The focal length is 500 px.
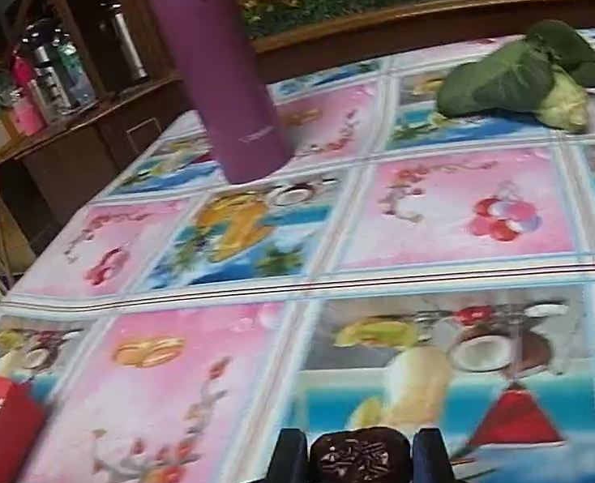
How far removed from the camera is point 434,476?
91mm

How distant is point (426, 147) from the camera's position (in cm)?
36.4

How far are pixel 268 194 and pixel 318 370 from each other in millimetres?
198

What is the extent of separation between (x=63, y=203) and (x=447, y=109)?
5.254ft

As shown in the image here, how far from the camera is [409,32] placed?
112.5cm

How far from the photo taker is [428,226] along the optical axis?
276mm

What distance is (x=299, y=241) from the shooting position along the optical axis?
308mm

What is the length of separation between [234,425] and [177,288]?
0.430 feet

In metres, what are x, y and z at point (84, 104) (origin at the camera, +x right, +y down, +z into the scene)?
(-0.735, -0.488, 1.574)

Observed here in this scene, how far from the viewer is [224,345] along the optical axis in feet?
0.816

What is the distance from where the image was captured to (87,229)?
0.450 meters

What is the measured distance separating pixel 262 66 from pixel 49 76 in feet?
2.957

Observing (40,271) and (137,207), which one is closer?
(40,271)

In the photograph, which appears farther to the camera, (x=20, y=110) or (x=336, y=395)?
(x=20, y=110)

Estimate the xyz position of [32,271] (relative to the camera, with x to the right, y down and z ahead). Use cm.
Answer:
(-24.6, 1.8, 41.5)

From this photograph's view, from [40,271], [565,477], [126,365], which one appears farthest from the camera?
[40,271]

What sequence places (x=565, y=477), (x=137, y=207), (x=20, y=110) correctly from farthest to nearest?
(x=20, y=110) > (x=137, y=207) > (x=565, y=477)

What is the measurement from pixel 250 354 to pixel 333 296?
0.168 feet

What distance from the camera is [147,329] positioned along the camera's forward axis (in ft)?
0.943

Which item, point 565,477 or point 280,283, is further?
point 280,283

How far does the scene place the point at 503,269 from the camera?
223mm

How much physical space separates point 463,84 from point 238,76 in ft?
0.576

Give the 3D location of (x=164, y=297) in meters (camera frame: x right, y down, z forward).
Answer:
(-0.085, 0.033, 0.311)
